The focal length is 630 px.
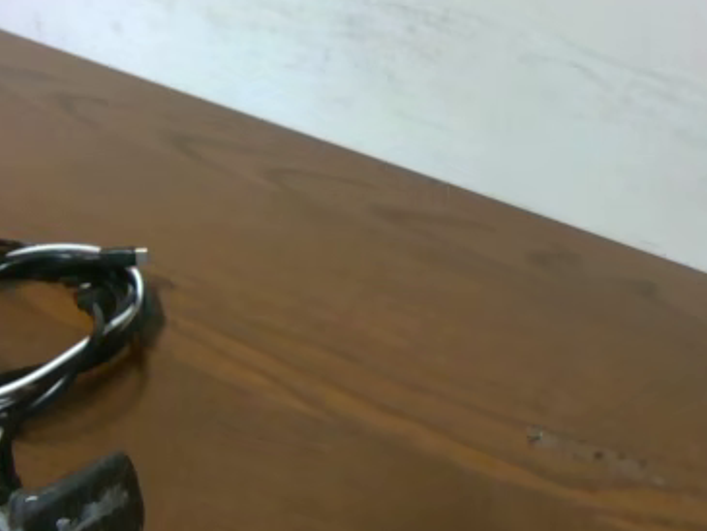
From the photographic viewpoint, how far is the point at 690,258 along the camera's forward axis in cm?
56.4

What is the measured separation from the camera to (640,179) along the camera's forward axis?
54.9 centimetres

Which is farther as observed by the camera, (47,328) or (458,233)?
(458,233)

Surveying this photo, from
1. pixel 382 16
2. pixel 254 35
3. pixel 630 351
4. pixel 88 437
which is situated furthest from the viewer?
pixel 254 35

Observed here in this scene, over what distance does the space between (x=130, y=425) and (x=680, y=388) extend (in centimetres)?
33.8

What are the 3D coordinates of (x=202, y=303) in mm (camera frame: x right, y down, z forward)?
(-88, 23, 390)

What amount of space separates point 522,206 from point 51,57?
0.491 m

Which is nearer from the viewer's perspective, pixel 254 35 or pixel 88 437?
pixel 88 437

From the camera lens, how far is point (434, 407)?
0.347 meters

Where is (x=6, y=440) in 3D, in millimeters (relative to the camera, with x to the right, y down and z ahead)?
(-143, 74, 283)

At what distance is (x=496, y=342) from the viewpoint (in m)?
0.408

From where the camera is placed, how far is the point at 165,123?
23.58 inches

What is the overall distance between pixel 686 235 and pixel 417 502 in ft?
1.353

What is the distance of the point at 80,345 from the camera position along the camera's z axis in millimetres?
306

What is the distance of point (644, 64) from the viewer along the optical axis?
1.669ft

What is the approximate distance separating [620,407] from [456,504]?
0.144 meters

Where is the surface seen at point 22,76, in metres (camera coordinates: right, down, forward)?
(-0.295, -0.170, 0.622)

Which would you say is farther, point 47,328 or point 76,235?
point 76,235

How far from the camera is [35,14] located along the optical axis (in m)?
0.694

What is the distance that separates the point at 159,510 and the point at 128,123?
40.2cm

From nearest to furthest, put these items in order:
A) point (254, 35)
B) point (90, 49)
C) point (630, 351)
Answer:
point (630, 351)
point (254, 35)
point (90, 49)

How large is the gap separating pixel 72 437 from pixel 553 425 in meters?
0.245

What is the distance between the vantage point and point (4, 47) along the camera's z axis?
672 mm
